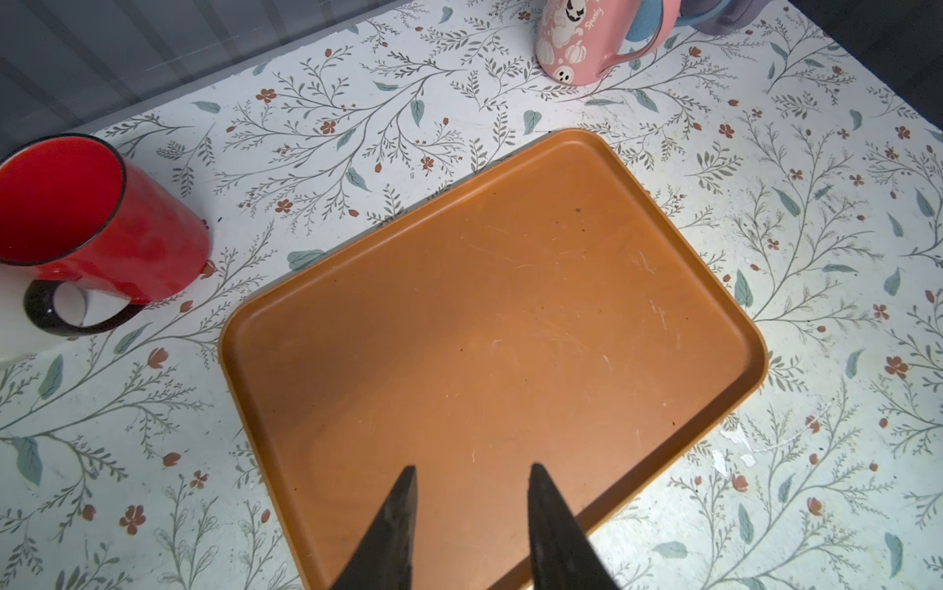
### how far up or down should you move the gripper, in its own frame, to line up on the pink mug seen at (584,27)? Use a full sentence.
In the gripper's frame, the pink mug seen at (584,27) sits relative to its pointing line, up or down, at 156 mm up.

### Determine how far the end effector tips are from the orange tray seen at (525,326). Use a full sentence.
The distance from the fingertips to the orange tray seen at (525,326) is 191 mm.

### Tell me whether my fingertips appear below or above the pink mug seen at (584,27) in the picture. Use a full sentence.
The fingertips appear below the pink mug seen at (584,27) in the picture.

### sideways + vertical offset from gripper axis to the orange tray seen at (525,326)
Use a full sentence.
To line the gripper up with the orange tray seen at (525,326) in its own frame, it should move 48 mm right and 59 mm down.

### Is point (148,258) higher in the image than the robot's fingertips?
Yes.

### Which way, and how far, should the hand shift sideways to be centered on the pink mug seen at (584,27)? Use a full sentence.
The side-to-side move that centers the gripper on the pink mug seen at (584,27) is 107 mm right.

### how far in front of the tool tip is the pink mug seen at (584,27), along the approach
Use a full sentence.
Along the gripper's pointing direction, the pink mug seen at (584,27) lies ahead of the fingertips by 307 mm.

